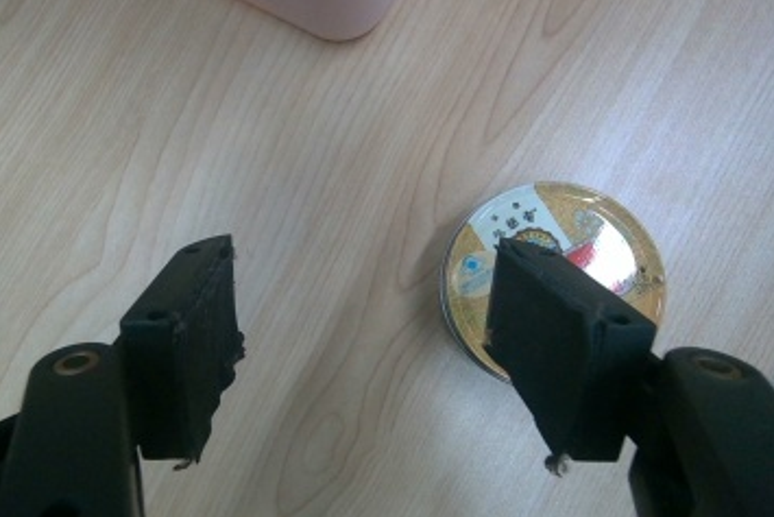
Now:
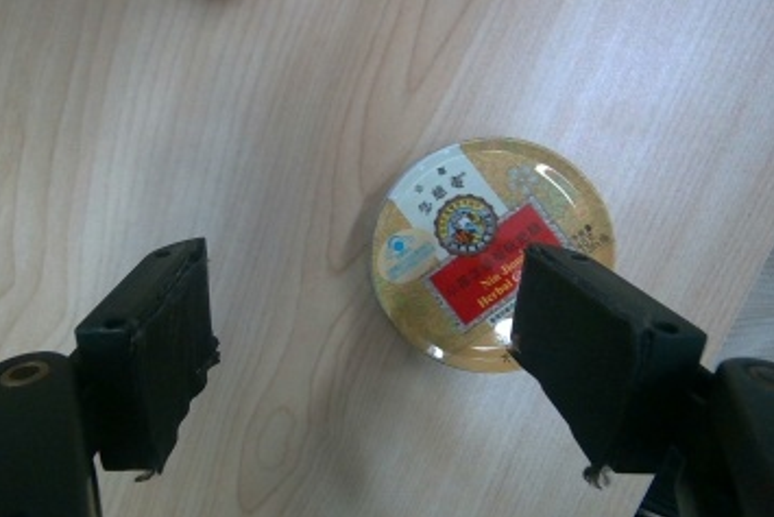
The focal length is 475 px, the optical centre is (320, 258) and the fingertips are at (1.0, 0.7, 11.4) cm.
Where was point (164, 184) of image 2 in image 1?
[257, 193]
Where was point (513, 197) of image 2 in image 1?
[577, 235]
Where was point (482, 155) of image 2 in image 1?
[552, 197]
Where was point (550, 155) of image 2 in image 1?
[611, 204]
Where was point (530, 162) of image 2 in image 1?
[594, 207]
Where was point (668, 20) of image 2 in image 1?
[710, 114]
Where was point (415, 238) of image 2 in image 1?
[487, 260]
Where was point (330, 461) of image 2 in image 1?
[373, 472]
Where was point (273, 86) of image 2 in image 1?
[367, 123]
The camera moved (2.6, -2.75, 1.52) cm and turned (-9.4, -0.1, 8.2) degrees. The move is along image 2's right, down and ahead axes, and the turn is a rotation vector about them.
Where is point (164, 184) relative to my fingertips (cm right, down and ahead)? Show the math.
Match in image 1: (257, 193)
Lens distortion: small
Corrected for the turn = (257, 193) rotated by (9.4, 0.1, -8.2) degrees = (241, 121)
Parallax in x = 241 - 164 = 77 px
Pixels from centre = 241 - 320 = -79 px
Depth = (focal length · move right - pixels from centre · move ahead) / parallax = (475 · 2.6 - (-79) · 1.52) / 77 = (1235 - (-120.08)) / 77 = 1355.08 / 77 = 17.6 cm
Right of the camera = (x - centre x) · depth / focal length = (164 - 320) · 17.6 / 475 = -5.8 cm
Down from the camera = (y - centre y) · depth / focal length = (184 - 258) · 17.6 / 475 = -2.7 cm
From the fingertips = (right, down, depth) - fingertips = (-5.8, -2.7, 17.6) - (1.0, 0.7, 11.4) = (-6.8, -3.4, 6.2) cm
Between the fingers? no
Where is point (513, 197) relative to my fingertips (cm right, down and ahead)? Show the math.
Match in image 1: (577, 235)
Lens distortion: small
Corrected for the turn = (577, 235) rotated by (9.4, 0.1, -8.2) degrees = (574, 118)
Parallax in y = 118 - 197 = -79 px
Pixels from centre = 118 - 258 = -140 px
Depth = (focal length · move down - pixels from centre · move ahead) / parallax = (475 · (-2.75) - (-140) · 1.52) / (-79) = (-1306.25 - (-212.8)) / (-79) = -1093.45 / (-79) = 13.8 cm
Right of the camera = (x - centre x) · depth / focal length = (513 - 320) · 13.8 / 475 = 5.6 cm
Down from the camera = (y - centre y) · depth / focal length = (197 - 258) · 13.8 / 475 = -1.8 cm
From the fingertips = (right, down, depth) - fingertips = (5.6, -1.8, 13.8) - (1.0, 0.7, 11.4) = (4.6, -2.5, 2.4) cm
Between the fingers? no
